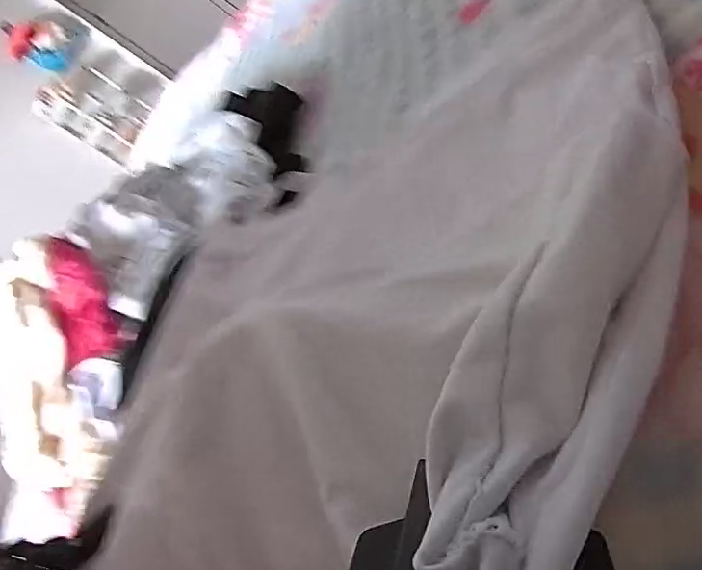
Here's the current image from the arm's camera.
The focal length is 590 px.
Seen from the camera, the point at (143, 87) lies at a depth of 2895 mm.
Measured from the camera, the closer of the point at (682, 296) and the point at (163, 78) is the point at (682, 296).
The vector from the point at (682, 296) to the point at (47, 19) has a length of 3377 mm.
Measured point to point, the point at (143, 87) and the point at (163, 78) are 116 mm apart.
